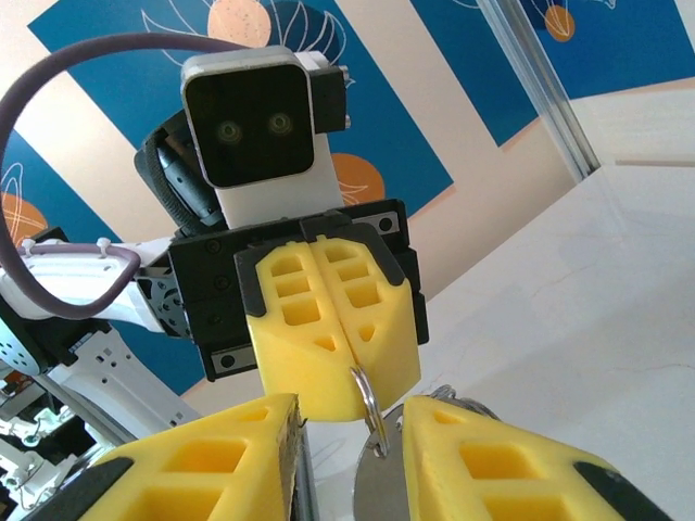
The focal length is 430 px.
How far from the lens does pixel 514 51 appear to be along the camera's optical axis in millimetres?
759

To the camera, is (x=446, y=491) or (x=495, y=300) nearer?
(x=446, y=491)

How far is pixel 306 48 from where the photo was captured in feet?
2.35

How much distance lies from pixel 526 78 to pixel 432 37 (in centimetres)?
19.1

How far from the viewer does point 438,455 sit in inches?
2.60

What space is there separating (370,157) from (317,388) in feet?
2.29

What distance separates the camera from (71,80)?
26.24 inches

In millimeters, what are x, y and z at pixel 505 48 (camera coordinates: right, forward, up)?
(288, 762, 382)

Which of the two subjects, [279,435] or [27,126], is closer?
[279,435]

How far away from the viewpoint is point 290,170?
171 mm

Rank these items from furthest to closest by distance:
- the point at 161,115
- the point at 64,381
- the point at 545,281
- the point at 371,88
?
the point at 371,88 > the point at 161,115 > the point at 545,281 > the point at 64,381

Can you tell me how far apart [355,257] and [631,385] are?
399 mm

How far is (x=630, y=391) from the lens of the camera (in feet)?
1.33

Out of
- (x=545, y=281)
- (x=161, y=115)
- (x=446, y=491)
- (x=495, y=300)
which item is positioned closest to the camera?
(x=446, y=491)

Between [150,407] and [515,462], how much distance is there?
479 mm

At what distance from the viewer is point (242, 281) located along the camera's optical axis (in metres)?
0.14

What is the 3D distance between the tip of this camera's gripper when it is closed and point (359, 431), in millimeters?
556

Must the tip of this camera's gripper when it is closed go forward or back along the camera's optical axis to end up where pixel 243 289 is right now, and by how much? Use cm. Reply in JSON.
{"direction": "forward", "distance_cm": 4.0}

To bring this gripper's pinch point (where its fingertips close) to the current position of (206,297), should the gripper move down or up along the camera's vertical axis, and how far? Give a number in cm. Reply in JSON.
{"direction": "up", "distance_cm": 1.9}

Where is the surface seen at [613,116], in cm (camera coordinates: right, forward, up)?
(45.0, 71.1, 24.2)

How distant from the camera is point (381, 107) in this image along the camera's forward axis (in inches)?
29.77

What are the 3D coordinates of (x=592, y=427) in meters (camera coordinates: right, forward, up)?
(0.234, 0.400, -0.158)

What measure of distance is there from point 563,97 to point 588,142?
102 mm

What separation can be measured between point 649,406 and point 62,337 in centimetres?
56.1

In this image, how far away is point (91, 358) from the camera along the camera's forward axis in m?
0.43

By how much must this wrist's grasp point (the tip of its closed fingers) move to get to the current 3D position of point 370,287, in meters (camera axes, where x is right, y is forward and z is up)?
(0.007, 0.038, 0.025)

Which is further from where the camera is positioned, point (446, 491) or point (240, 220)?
point (240, 220)
